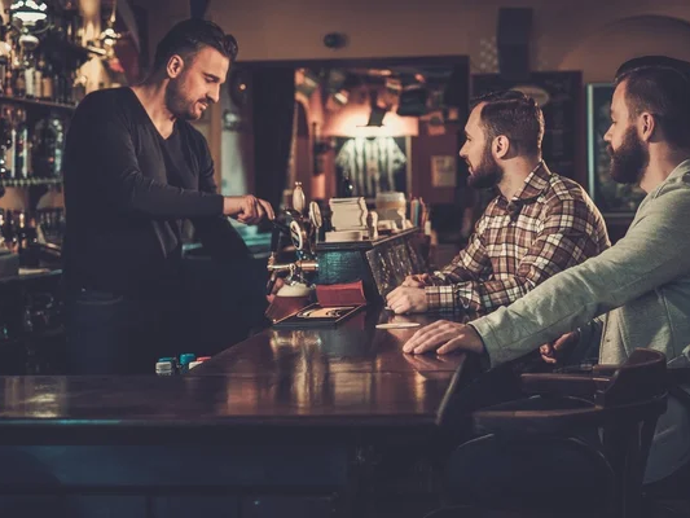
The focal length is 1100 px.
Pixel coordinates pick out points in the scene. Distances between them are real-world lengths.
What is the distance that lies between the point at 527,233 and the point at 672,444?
143 centimetres

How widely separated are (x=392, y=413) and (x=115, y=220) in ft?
6.06

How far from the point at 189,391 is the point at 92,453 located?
23 centimetres

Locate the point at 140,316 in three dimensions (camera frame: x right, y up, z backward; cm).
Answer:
(-62, -18, -336)

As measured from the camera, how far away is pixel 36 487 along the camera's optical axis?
1868 millimetres

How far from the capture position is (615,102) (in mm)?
2805

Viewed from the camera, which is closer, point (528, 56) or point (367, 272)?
point (367, 272)

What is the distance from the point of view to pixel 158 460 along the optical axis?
1.83 m

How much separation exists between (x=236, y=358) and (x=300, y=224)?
4.07 ft

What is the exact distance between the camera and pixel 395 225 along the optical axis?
4825mm

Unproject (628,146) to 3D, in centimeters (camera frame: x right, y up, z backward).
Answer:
(72, 28, -278)

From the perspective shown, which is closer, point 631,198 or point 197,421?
point 197,421

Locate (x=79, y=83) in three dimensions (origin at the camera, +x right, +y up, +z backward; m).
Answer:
(-1.70, 1.12, -7.10)

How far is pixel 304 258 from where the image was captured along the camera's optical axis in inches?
149

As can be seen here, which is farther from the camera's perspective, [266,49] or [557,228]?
[266,49]

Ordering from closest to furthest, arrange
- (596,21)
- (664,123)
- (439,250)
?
1. (664,123)
2. (596,21)
3. (439,250)

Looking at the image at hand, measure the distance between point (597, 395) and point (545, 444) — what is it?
505mm

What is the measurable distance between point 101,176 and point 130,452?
161cm

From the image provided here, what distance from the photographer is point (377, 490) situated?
4.36 m

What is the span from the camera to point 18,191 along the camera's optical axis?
682cm

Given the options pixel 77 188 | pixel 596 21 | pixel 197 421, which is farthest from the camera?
pixel 596 21

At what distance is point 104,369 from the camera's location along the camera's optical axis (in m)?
3.32

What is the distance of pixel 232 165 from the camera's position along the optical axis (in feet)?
32.0
